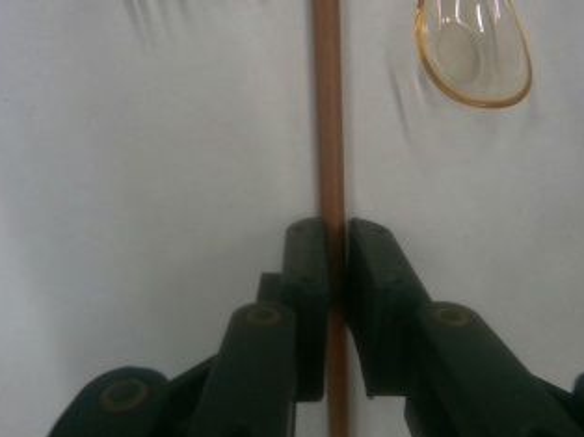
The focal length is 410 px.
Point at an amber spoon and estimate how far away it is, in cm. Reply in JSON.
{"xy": [471, 47], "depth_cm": 10.5}
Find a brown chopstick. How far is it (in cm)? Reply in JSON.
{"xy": [330, 140], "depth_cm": 10.7}
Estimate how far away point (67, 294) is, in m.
0.113
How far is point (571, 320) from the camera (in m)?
0.111
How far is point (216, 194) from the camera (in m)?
0.110
